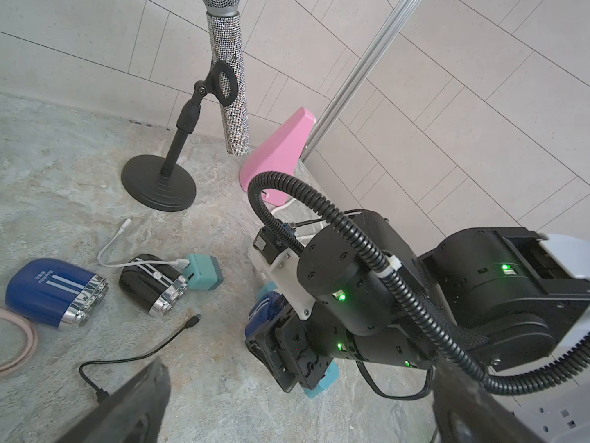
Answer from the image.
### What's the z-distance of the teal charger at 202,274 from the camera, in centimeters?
36.4 cm.

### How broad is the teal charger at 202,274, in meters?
0.053 m.

